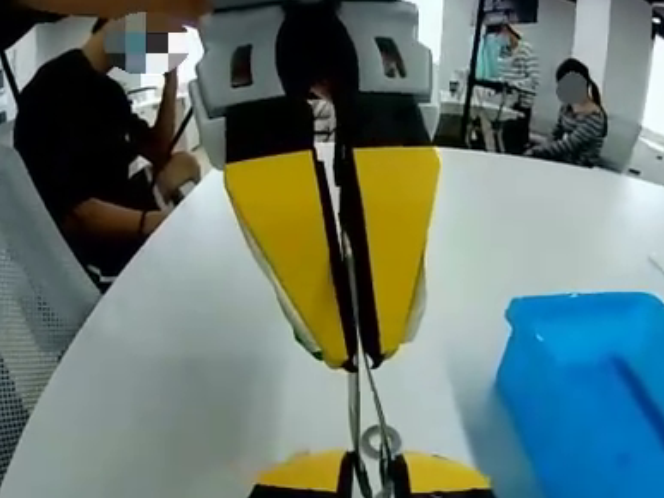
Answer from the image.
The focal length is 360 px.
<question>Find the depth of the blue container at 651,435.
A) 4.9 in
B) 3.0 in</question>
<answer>A</answer>
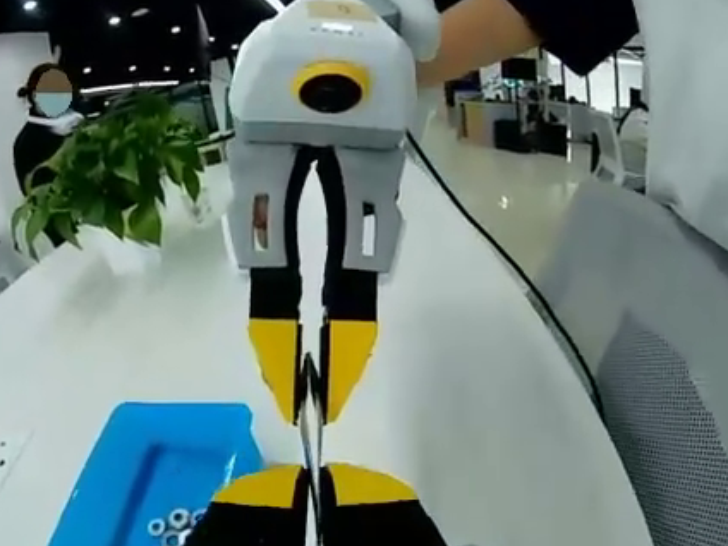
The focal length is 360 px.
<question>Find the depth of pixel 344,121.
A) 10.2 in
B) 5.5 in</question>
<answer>B</answer>
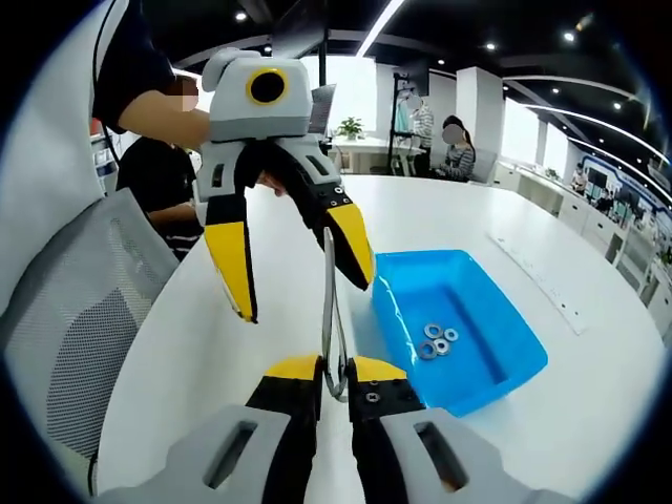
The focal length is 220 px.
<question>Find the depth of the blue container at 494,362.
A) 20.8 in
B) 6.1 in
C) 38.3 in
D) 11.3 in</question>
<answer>B</answer>
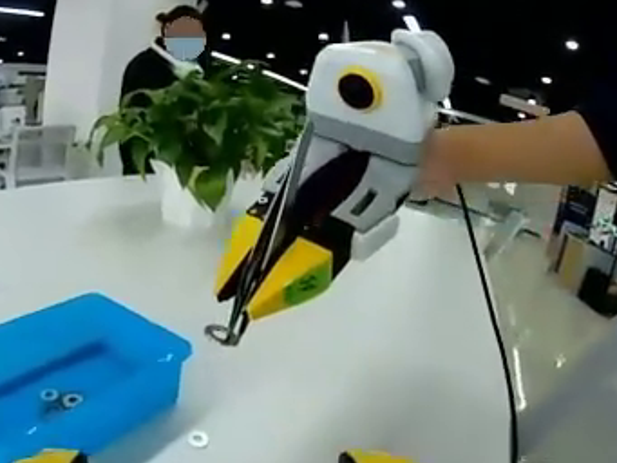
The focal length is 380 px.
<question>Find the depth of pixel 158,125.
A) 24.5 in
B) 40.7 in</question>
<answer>A</answer>
